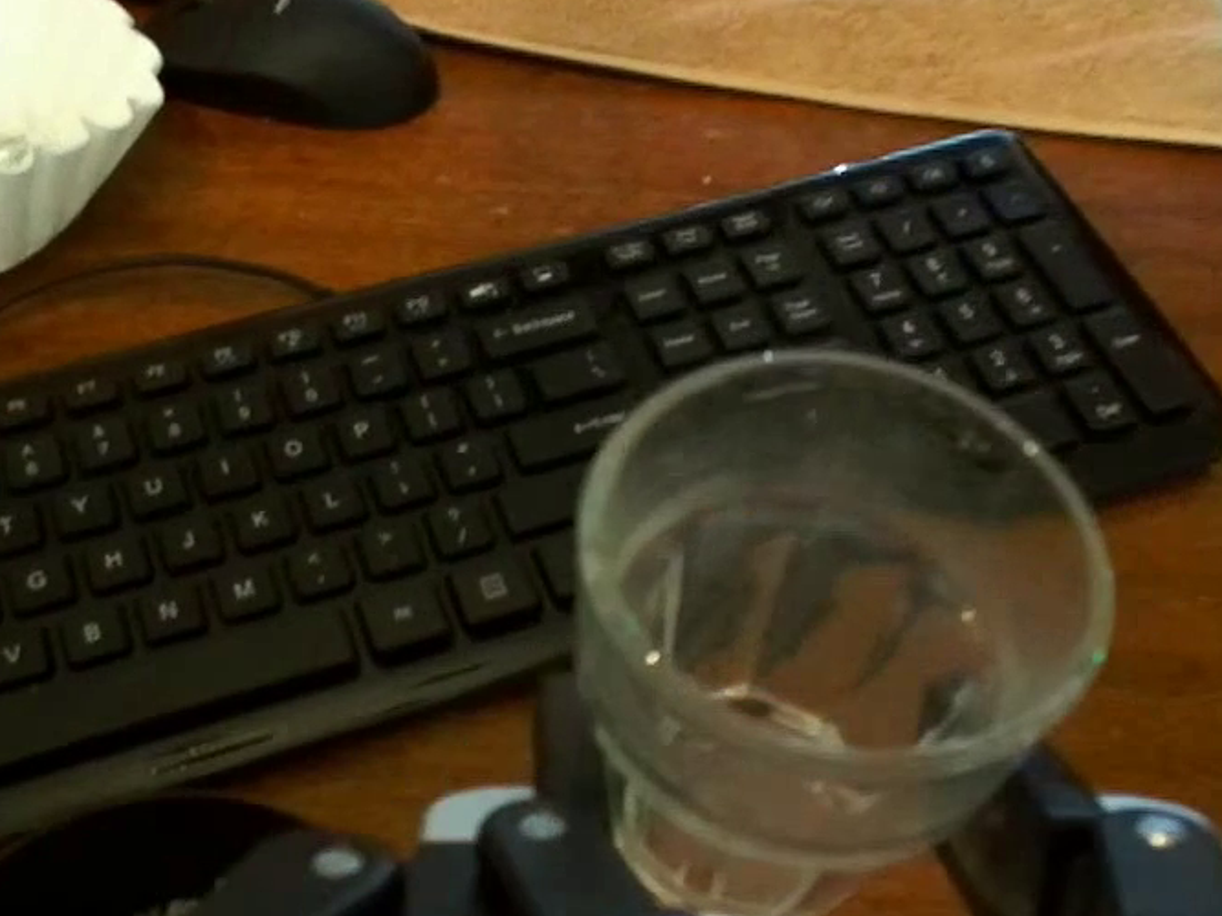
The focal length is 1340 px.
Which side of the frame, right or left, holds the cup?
right
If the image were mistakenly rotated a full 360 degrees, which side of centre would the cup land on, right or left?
right
